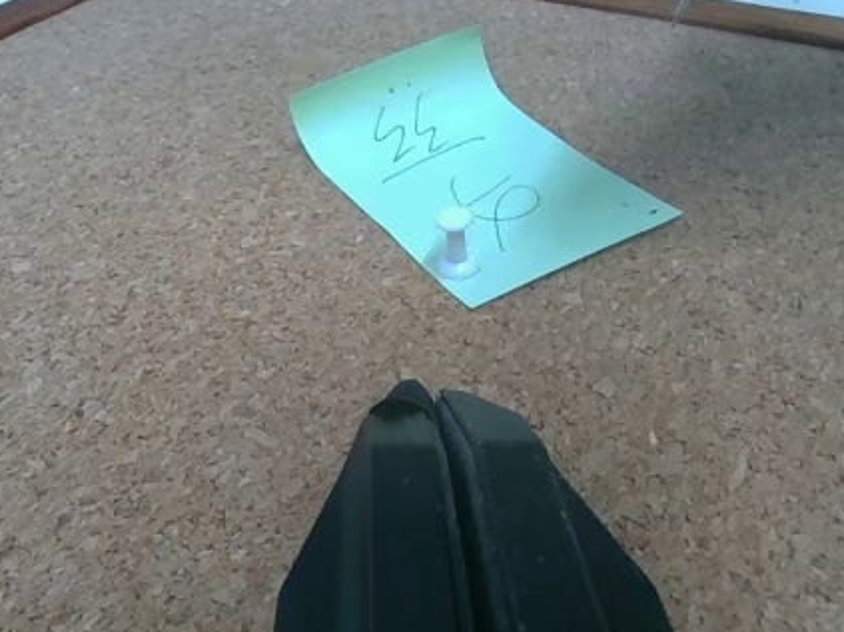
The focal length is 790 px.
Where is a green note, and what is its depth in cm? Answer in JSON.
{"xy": [416, 132], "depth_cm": 18.3}
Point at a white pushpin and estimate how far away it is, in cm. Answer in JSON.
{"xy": [455, 264], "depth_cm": 14.5}
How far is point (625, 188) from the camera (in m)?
0.162
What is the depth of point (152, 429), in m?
0.117
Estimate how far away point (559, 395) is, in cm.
12.1
